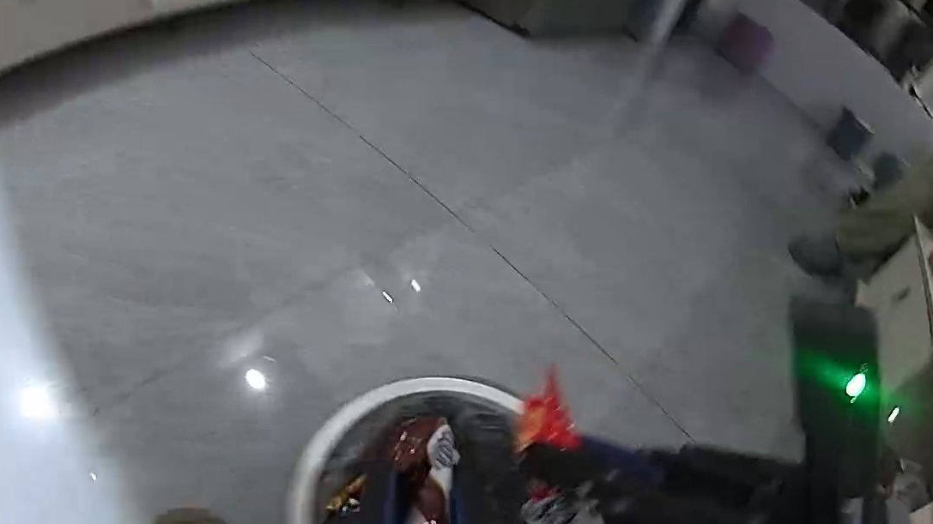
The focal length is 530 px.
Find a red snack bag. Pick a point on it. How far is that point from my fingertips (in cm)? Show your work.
Where the fingertips would meet: pixel (420, 473), depth ≈ 13.1 cm
Red snack bag: pixel (545, 422), depth ≈ 24.7 cm
Ahead = object depth − fingertip depth = 24.7 − 13.1 = 11.6 cm
Right of the fingertips ≈ 6.0 cm
Down from the fingertips ≈ 0.7 cm
Straight-line distance = √(ahead² + right² + down²) = √(11.6² + 6.0² + 0.7²) = 13.1 cm
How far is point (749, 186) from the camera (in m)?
1.51
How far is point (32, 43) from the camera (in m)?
0.79
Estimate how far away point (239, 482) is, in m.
0.60
